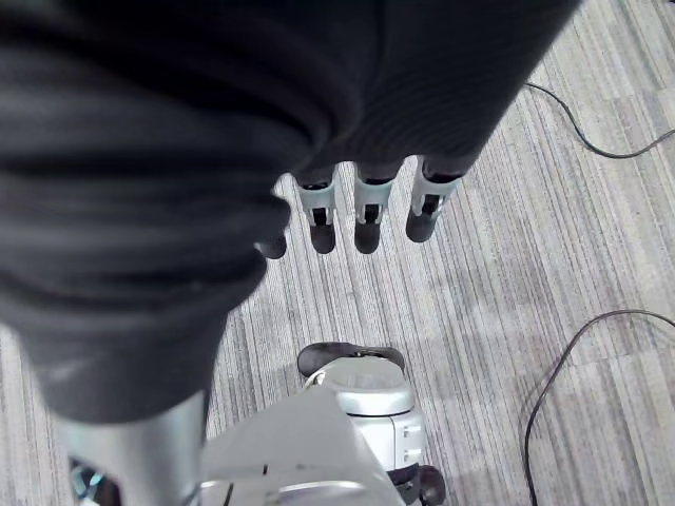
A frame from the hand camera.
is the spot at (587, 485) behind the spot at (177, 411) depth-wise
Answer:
Yes.
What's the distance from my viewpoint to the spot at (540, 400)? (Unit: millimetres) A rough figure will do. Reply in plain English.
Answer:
Around 566 millimeters.
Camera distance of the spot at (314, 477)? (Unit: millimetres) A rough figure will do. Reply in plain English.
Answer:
Somewhere near 174 millimeters.
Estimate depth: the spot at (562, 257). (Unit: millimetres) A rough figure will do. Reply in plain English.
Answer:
The spot at (562, 257) sits about 611 millimeters away.
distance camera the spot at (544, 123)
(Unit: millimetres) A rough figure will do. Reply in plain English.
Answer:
I'd estimate 631 millimeters.
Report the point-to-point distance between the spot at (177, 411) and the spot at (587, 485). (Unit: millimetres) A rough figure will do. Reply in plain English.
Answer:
~756 millimeters
